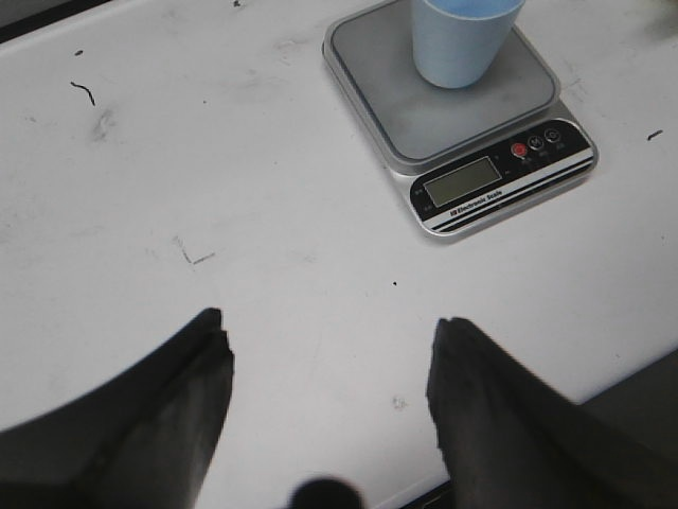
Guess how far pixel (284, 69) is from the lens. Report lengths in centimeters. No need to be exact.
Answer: 45 centimeters
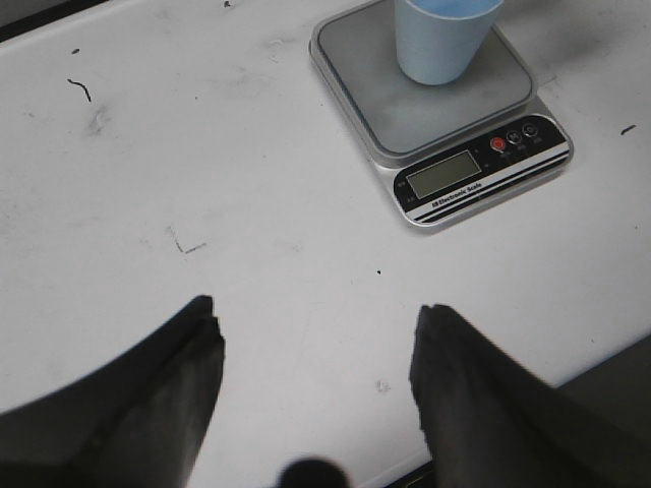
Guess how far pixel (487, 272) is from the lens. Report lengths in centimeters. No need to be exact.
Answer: 37 centimeters
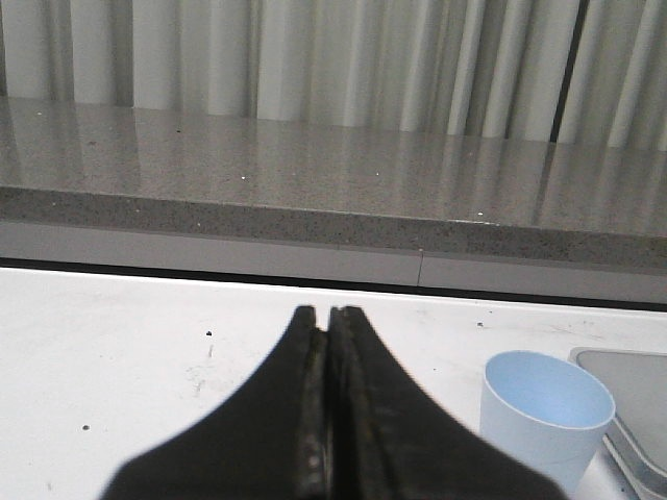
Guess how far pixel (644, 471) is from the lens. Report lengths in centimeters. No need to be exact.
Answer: 33 centimeters
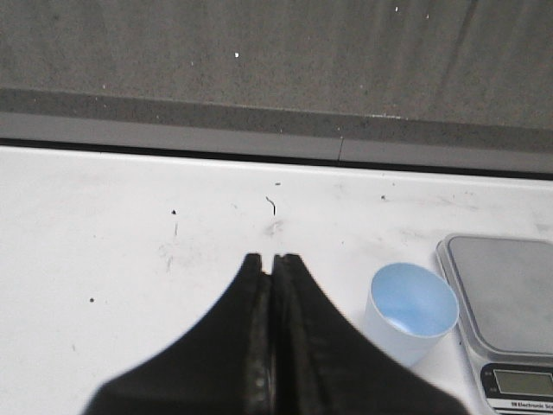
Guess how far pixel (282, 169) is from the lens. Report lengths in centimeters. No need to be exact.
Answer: 62 centimeters
